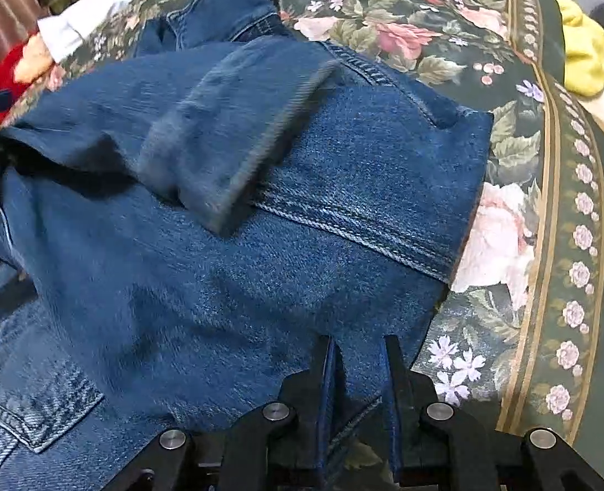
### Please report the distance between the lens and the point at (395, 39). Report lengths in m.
Roughly 0.200m from the viewpoint.

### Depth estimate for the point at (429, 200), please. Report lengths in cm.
Roughly 12.9cm.

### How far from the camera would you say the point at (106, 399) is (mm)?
About 103mm from the camera.

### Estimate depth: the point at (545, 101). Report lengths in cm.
I'd say 14.8cm.

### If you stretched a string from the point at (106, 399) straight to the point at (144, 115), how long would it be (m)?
About 0.126m.

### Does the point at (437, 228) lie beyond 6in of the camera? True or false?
False.

